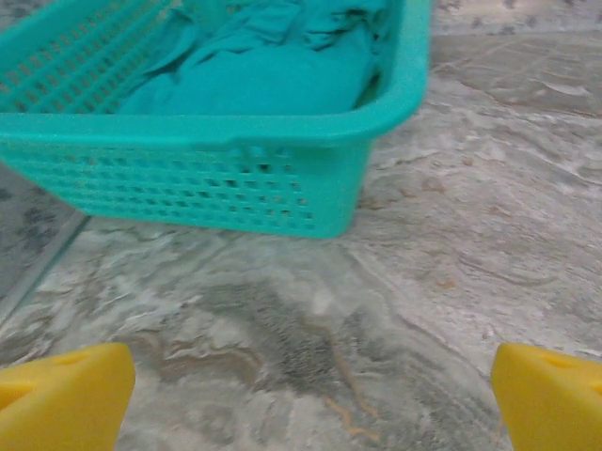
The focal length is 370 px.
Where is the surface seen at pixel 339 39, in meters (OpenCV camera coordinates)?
(0.031, -0.174, 0.342)

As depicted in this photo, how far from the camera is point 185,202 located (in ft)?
0.672

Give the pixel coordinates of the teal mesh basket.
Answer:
(189, 178)

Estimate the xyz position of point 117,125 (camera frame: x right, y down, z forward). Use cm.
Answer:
(-7.1, -3.8, 13.8)

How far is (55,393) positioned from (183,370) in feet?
0.403

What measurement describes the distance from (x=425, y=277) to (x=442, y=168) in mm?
89

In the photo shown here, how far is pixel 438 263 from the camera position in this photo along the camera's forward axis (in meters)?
0.202

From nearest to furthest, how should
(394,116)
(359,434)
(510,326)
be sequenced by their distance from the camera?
1. (394,116)
2. (359,434)
3. (510,326)

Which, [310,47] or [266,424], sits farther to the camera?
[310,47]

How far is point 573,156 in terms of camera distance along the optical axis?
240mm

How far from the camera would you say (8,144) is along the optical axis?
151 mm

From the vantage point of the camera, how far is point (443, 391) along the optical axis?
160 millimetres

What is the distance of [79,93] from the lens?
267 millimetres

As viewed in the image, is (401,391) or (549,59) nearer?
(401,391)

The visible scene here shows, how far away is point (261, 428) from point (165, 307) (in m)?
0.088

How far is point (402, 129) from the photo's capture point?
28.4cm

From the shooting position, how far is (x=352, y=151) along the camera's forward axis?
0.145m

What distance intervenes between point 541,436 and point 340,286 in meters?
0.130
